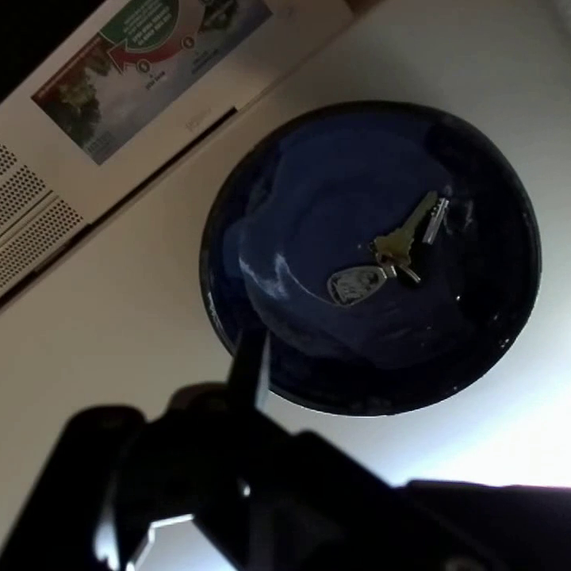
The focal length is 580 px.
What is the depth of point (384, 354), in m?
0.389
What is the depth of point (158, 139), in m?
0.511
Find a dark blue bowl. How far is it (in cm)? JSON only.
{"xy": [376, 358], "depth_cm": 39.0}
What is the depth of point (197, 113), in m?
0.500
